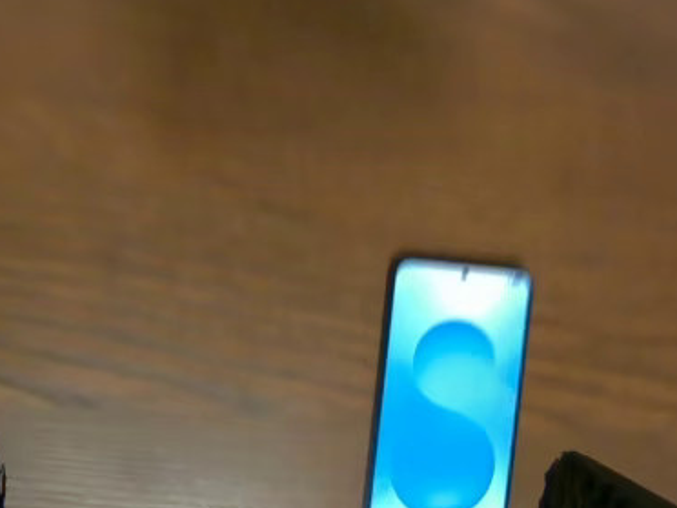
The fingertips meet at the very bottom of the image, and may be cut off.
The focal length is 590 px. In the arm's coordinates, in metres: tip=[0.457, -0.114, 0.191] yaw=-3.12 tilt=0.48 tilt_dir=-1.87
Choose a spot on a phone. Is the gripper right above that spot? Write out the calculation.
Phone: at (455, 303)
Where the gripper would land: (203, 348)
Offset right in the image ≈ 0.126 m
Offset up in the image ≈ 0.022 m
Image right, in the arm's axes = (cos(yaw), sin(yaw)) = (cos(-3.12), sin(-3.12)) = (-1.000, -0.022)
Image up, in the arm's axes = (-sin(yaw), cos(yaw)) = (0.022, -1.000)
Move = offset right × image right + offset up × image up = 0.126 × (-1.000, -0.022) + 0.022 × (0.022, -1.000) = (-0.126, -0.025) m
New position = tip + move = (0.457, -0.114) + (-0.126, -0.025) = (0.331, -0.139) m
Distance to move = √((-0.126)² + (-0.025)²) = 0.128 m
Lined up (within 0.02 m)? 0.128 ≥ 0.02, so no
